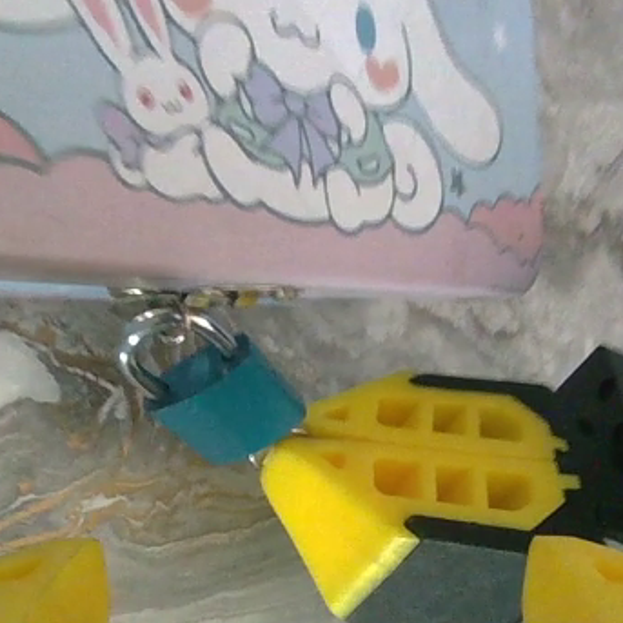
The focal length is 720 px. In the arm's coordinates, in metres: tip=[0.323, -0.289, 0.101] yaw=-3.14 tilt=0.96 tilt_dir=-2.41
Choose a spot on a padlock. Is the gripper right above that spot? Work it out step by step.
Padlock: pixel (226, 400)
Going straight down, the gripper lands at: (20, 511)
Offset right in the picture ≈ 0.020 m
Offset up in the picture ≈ 0.023 m
Picture right, in the arm's axes = (cos(yaw), sin(yaw)) = (cos(-3.14), sin(-3.14)) = (-1.000, -0.002)
Picture up, in the arm's axes = (-sin(yaw), cos(yaw)) = (0.002, -1.000)
Move = offset right * picture right + offset up * picture up = 0.020 * (-1.000, -0.002) + 0.023 * (0.002, -1.000) = (-0.020, -0.023) m
Target = tip + move = (0.323, -0.289) + (-0.020, -0.023) = (0.303, -0.312) m
Length of the move = sqrt((-0.020)^2 + (-0.023)^2) = 0.030 m
Lined up (within 0.02 m)? 0.030 >= 0.02, so no
